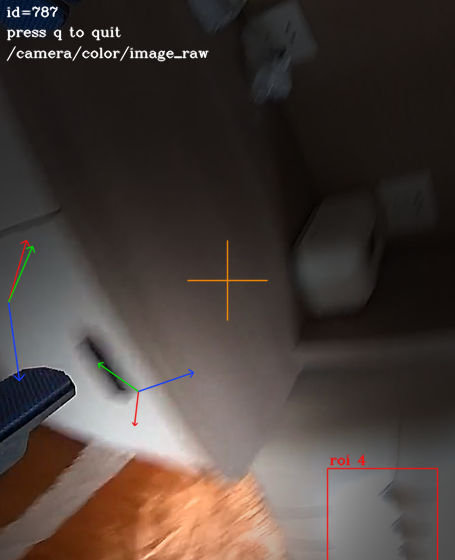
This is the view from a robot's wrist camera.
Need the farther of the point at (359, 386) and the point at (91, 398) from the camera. The point at (359, 386).
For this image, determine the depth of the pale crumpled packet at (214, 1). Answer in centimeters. 44.6 centimetres.
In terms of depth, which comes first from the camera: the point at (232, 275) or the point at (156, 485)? The point at (232, 275).
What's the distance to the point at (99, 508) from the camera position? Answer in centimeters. 62.3 centimetres.
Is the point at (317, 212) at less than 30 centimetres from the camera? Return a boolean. False
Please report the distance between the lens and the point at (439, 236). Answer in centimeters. 59.1 centimetres.
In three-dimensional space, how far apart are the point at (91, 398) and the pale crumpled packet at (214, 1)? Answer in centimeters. 51.7 centimetres.
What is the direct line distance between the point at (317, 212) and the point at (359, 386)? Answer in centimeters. 31.4 centimetres.
